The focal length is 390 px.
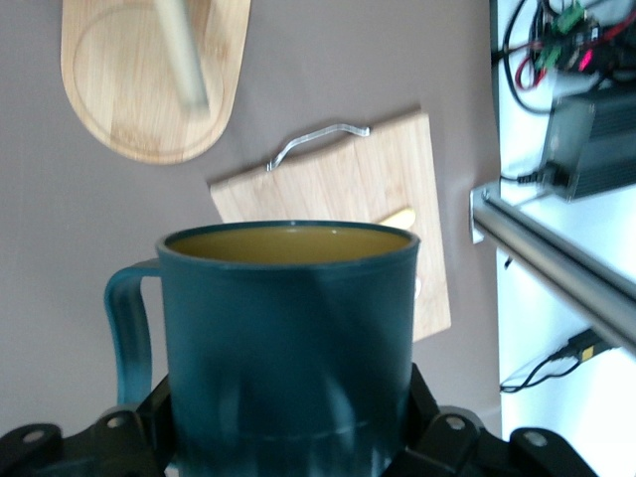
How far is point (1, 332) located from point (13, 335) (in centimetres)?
1.1

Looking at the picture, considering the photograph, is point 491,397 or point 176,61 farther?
point 491,397

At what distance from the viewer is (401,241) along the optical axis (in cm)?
13.5

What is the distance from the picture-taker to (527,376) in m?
0.744

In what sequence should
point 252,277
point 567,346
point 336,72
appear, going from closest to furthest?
point 252,277
point 336,72
point 567,346

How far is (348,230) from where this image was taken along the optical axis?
152 millimetres

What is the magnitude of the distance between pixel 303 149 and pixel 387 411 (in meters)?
0.322

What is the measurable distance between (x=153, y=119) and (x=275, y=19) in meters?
0.140

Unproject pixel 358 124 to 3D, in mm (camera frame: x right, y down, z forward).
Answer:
(39, -123, 402)

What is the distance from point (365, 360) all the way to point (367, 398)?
1.2 cm

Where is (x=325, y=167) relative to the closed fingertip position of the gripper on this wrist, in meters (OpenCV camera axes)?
(0.015, -0.140, 0.236)

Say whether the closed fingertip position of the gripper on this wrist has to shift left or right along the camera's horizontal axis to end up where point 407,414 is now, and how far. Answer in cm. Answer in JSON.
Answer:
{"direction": "right", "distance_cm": 3.8}

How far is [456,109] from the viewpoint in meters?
0.422

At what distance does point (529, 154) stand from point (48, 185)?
0.541m

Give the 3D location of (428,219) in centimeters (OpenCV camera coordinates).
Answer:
(13.1, -2.9, 46.7)

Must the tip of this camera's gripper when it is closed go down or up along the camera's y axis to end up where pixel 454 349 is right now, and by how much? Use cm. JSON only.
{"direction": "down", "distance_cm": 11.4}

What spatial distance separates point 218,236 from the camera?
14.6 cm

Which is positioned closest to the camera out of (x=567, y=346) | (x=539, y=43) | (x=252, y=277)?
(x=252, y=277)

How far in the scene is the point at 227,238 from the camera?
0.149 meters

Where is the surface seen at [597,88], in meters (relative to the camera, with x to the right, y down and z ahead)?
(0.324, -0.180, 0.447)

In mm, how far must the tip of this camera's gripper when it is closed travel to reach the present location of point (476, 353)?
581

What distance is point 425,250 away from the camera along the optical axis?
0.491 meters

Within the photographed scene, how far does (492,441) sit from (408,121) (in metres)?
0.347

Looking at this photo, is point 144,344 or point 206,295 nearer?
point 206,295

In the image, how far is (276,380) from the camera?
9.5 centimetres

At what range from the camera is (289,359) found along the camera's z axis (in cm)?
9.4
